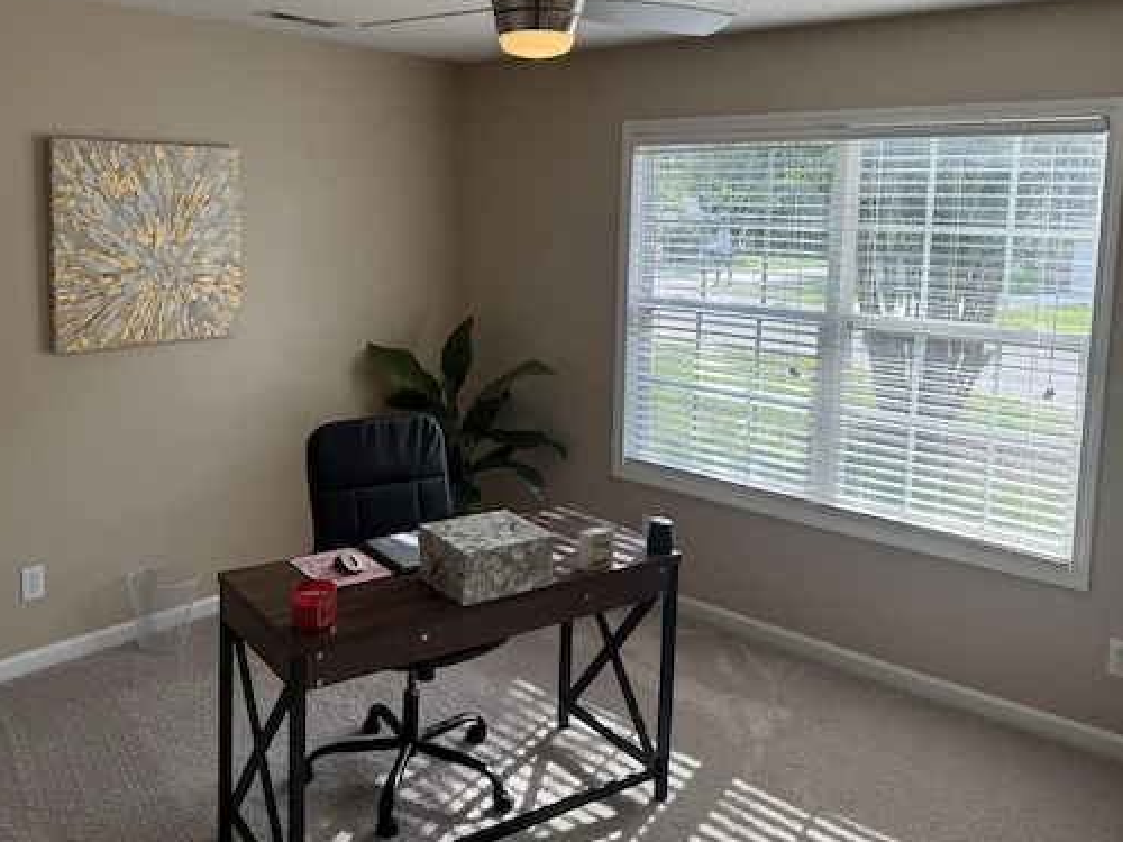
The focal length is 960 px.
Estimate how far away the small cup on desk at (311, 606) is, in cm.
217.4
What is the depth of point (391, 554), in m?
2.643
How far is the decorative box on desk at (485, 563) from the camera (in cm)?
242.6
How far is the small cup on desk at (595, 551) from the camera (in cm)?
260.9
